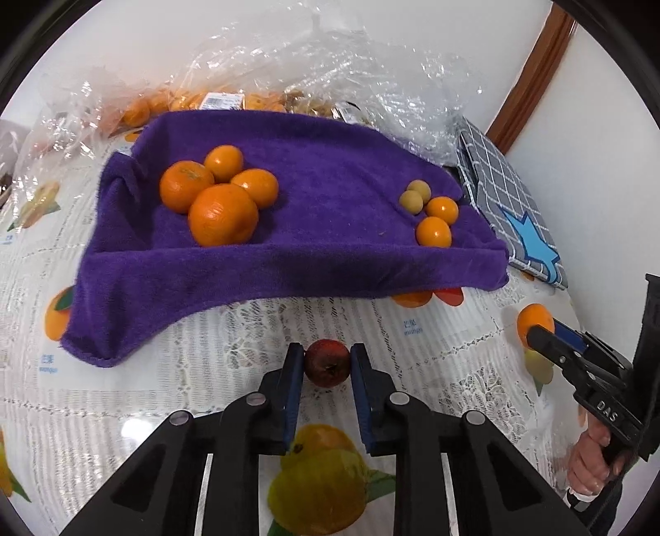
How far does the camera sit from the point at (525, 395)? Say it as you would aloud. Answer: Six inches.
Guess how far the point at (192, 339) is from the lens. Say it as you would aloud. Answer: Five inches.
Who's farther from the camera here, the point at (511, 295) or the point at (492, 417)? Answer: The point at (511, 295).
what's the real distance the point at (525, 395) to the point at (403, 170)
Say it as you would aloud. Answer: Eleven inches.
How far does the camera sit from the point at (333, 81)? Say it as you would aloud. Answer: Eleven inches.
Assess if the point at (403, 170) is at a larger distance from the camera than the point at (498, 172). Reply YES or NO. Answer: NO.
Length of the straight line joining the point at (192, 339) and the point at (498, 172)? Say it as you would aloud. Answer: Twenty inches.
Please compute the straight-line distance between the point at (492, 417) and the point at (333, 81). Say it as you would aloud. Answer: Seventeen inches.
